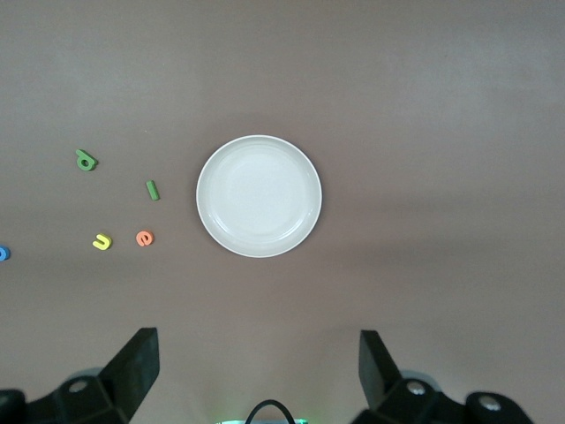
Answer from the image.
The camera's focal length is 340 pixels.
does point [502, 386] sit further than 30 centimeters away from the lens
True or false?
True
What's the range from the camera to point [392, 170]? (in cm)
~56.6 centimeters
I want to know how far point [287, 193] is from the camera. (in cm)
~56.5 centimeters
